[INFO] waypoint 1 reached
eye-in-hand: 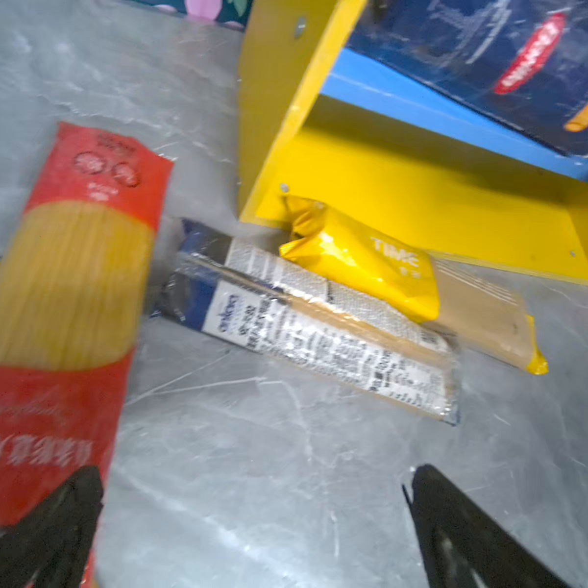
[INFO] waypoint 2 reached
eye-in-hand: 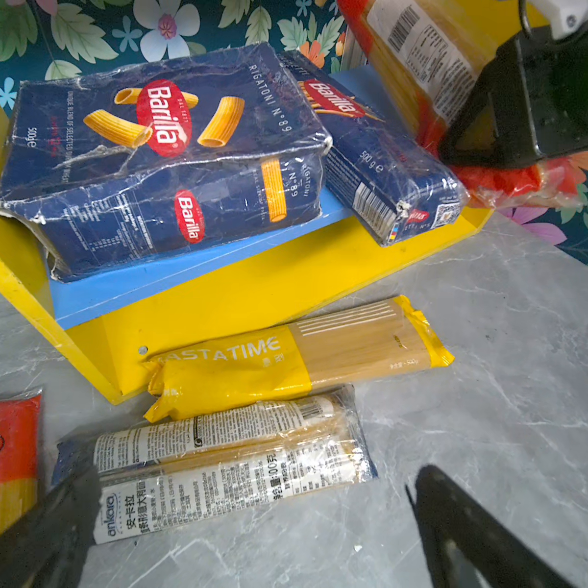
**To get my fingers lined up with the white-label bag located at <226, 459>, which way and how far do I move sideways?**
25 millimeters to the left

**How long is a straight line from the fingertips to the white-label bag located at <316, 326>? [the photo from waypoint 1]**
About 168 millimeters

